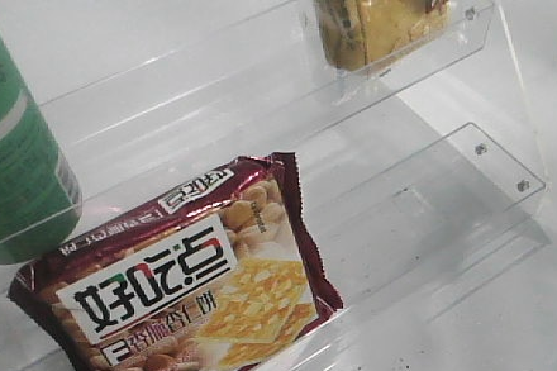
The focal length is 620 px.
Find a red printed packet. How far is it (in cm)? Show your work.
Position in the image: (205, 279)
Endpoints: (67, 351), (306, 232)
Size in the image = √((306 - 67)² + (351 - 232)²) = 267 px
Real size ≈ 13.3 cm
Distance = focal length · real size / size in the image = 620 · 13.3 / 267 = 30.9 cm
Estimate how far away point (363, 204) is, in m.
0.465
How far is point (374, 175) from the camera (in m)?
0.482
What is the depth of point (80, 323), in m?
0.286
